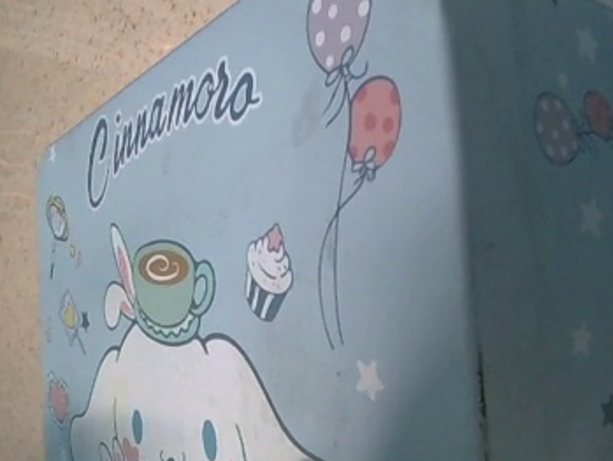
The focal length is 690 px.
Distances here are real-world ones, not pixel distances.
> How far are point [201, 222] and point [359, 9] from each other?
5.2 cm
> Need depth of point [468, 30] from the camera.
9.3 cm
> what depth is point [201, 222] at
13.3 cm
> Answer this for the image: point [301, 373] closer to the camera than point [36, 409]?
yep
